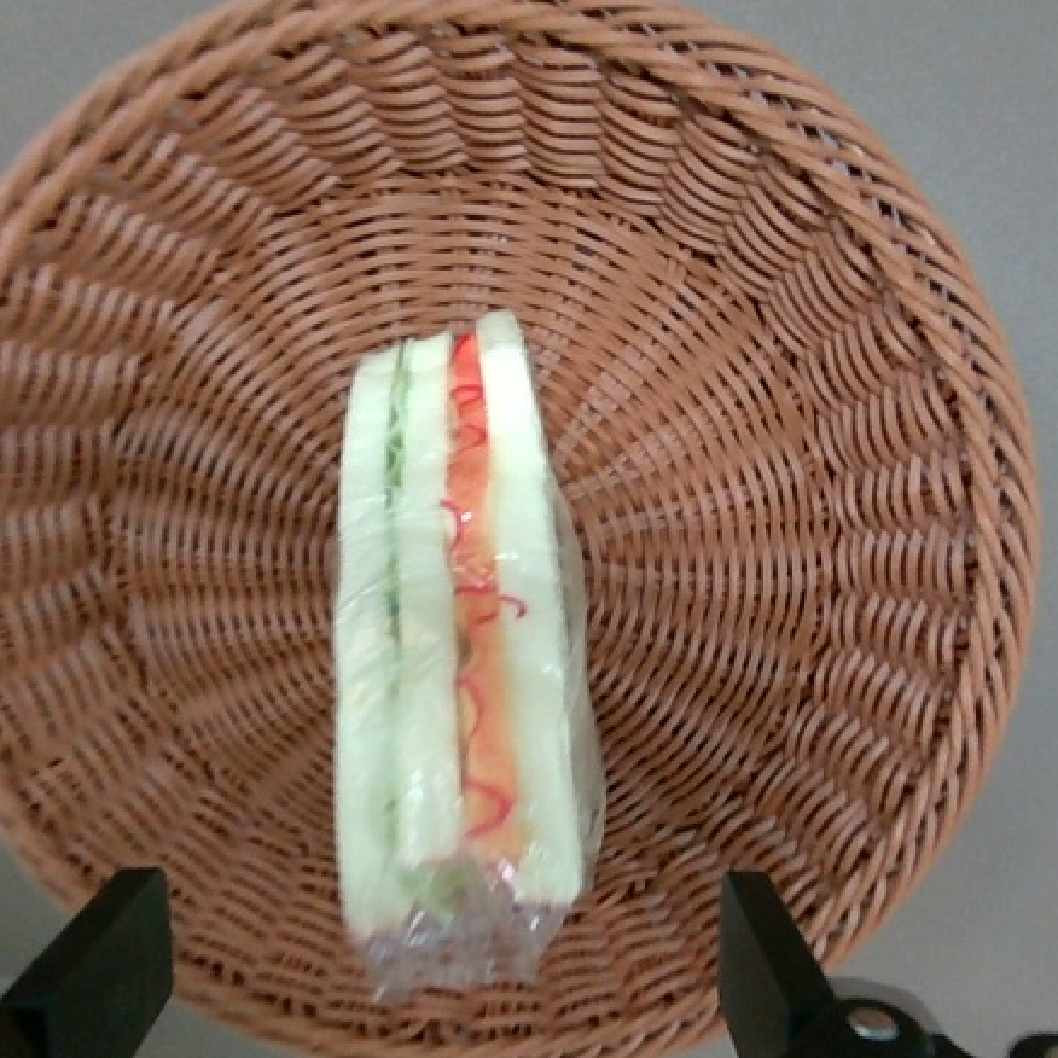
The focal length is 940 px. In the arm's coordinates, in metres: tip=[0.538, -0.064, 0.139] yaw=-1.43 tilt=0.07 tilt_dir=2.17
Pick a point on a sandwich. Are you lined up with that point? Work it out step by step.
Sandwich: at (460, 658)
Going straight down, the gripper lands at: (458, 856)
Gap right in the picture ≈ -0.001 m
Gap up in the picture ≈ 0.033 m
Picture right, in the arm's axes = (cos(yaw), sin(yaw)) = (cos(-1.43), sin(-1.43)) = (0.140, -0.990)
Picture up, in the arm's axes = (-sin(yaw), cos(yaw)) = (0.990, 0.140)
Move = gap right × picture right + gap up × picture up = -0.001 × (0.140, -0.990) + 0.033 × (0.990, 0.140) = (0.033, 0.006) m
New position = tip + move = (0.538, -0.064) + (0.033, 0.006) = (0.571, -0.058) m
Distance to move = √(0.033² + 0.006²) = 0.034 m
Lined up (within 0.02 m)? 0.034 ≥ 0.02, so no
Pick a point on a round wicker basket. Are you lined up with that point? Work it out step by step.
Round wicker basket: at (807, 431)
Going straight down, the gripper lands at: (458, 856)
Gap right in the picture ≈ 0.088 m
Gap up in the picture ≈ 0.073 m
Picture right, in the arm's axes = (cos(yaw), sin(yaw)) = (cos(-1.43), sin(-1.43)) = (0.140, -0.990)
Picture up, in the arm's axes = (-sin(yaw), cos(yaw)) = (0.990, 0.140)
Move = gap right × picture right + gap up × picture up = 0.088 × (0.140, -0.990) + 0.073 × (0.990, 0.140) = (0.085, -0.077) m
New position = tip + move = (0.538, -0.064) + (0.085, -0.077) = (0.623, -0.141) m
Distance to move = √(0.085² + (-0.077)²) = 0.115 m
Lined up (within 0.02 m)? 0.115 ≥ 0.02, so no
